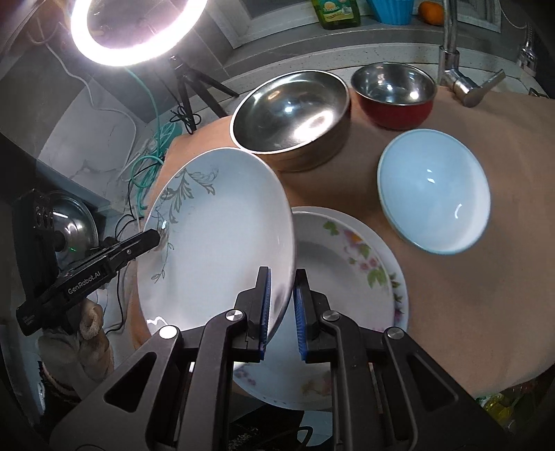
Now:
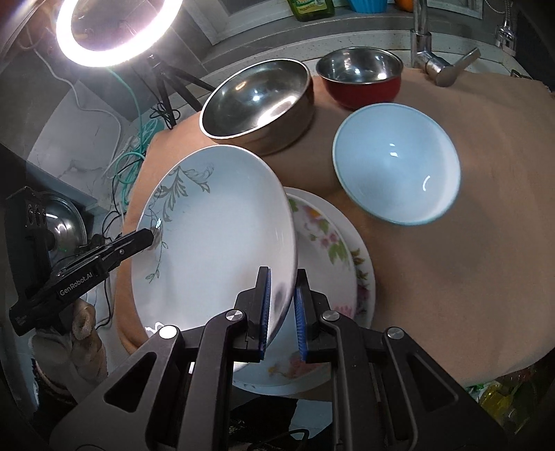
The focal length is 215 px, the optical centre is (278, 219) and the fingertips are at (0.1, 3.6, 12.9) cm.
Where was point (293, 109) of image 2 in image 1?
[335, 127]
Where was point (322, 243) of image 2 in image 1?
[361, 267]
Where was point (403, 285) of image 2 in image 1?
[431, 306]
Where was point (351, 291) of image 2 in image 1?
[388, 315]
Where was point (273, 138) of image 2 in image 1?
[311, 155]
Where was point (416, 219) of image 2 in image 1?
[450, 247]
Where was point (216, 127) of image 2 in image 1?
[247, 139]
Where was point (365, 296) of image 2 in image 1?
[398, 318]
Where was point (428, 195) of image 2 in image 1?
[459, 221]
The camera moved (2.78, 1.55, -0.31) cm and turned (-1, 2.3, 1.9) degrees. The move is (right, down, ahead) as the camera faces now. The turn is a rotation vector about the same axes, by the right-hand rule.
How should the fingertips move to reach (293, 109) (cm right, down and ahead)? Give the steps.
Match in image 1: (335, 127)
Lens distortion: too large to triangulate
Depth by eye ≈ 18.5 cm
Right of the camera ≈ 1.4 cm
Down from the camera ≈ -10.5 cm
Offset = (right, down, depth) - fingertips = (1.4, -10.5, 18.5) - (0.1, 3.6, 12.9) = (1.3, -14.1, 5.6) cm
Between the fingers? no
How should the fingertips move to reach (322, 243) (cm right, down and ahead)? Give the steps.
Match in image 1: (361, 267)
Lens distortion: too large to triangulate
Depth by eye ≈ 17.7 cm
Right of the camera = (x - centre x) × depth / focal length = (322 - 278) × 17.7 / 215 = 3.6 cm
Down from the camera = (y - centre y) × depth / focal length = (243 - 219) × 17.7 / 215 = 2.0 cm
Offset = (right, down, depth) - fingertips = (3.6, 2.0, 17.7) - (0.1, 3.6, 12.9) = (3.5, -1.6, 4.8) cm
Between the fingers? no
